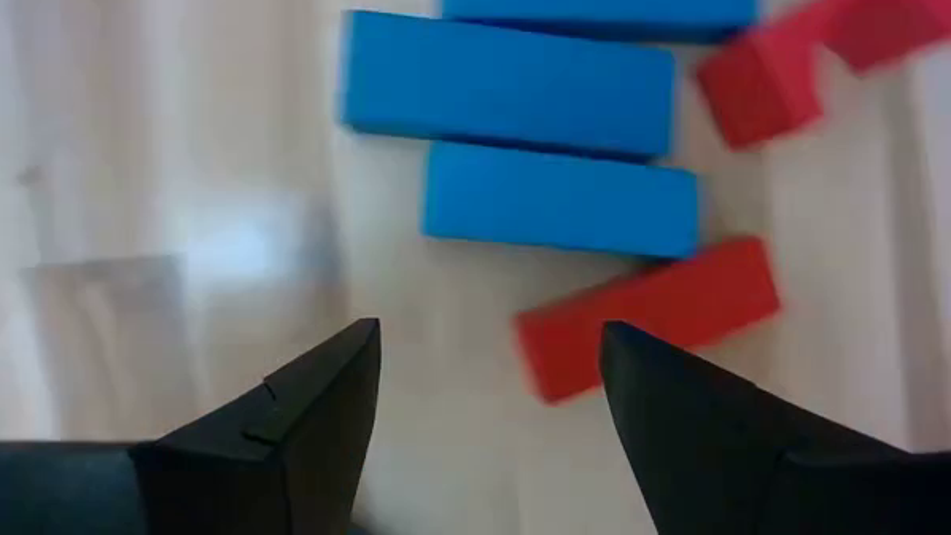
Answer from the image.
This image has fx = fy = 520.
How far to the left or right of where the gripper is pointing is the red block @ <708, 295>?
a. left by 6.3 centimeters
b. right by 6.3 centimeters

b

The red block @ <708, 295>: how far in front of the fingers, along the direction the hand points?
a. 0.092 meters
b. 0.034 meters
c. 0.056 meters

b

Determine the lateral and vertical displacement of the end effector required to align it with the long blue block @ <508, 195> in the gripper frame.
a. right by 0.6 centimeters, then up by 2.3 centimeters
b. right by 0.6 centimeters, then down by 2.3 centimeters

a

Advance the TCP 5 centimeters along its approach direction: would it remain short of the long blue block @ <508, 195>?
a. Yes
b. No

b

